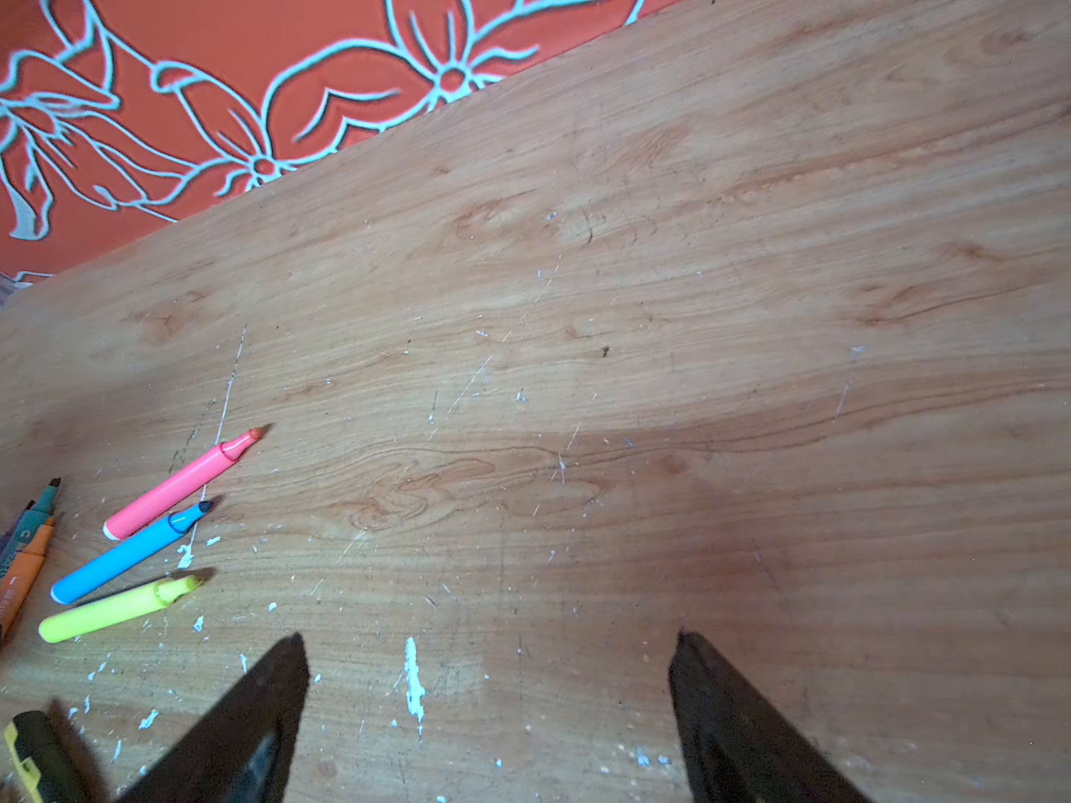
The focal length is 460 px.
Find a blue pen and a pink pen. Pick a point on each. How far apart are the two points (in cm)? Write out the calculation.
Blue pen: pixel (170, 527), depth ~ 27.7 cm
Pink pen: pixel (211, 464), depth ~ 29.1 cm
Gap across the image ~ 3.7 cm
Depth gap = 29.1 - 27.7 = 1.4 cm
Straight-line distance = sqrt(gap across the image**2 + depth gap**2) = sqrt(3.7**2 + 1.4**2) = 4.0 cm
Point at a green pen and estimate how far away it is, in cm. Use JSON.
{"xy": [43, 507], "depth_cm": 35.0}
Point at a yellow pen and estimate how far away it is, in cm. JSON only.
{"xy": [143, 601], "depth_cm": 25.7}
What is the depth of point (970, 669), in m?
0.13
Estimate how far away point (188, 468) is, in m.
0.29
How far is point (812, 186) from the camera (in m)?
0.22
